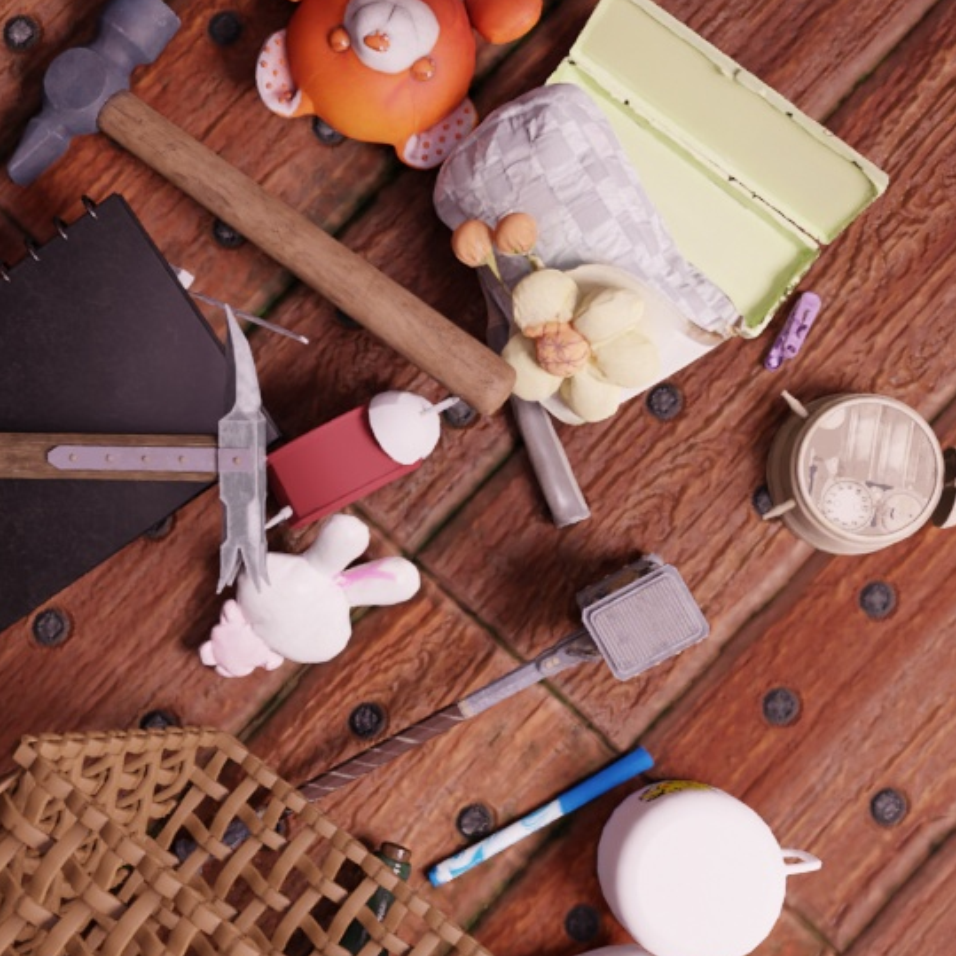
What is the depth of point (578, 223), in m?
0.82
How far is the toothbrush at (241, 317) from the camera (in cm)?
85.7
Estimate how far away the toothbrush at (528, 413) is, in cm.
92.7
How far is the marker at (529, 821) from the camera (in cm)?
91.4
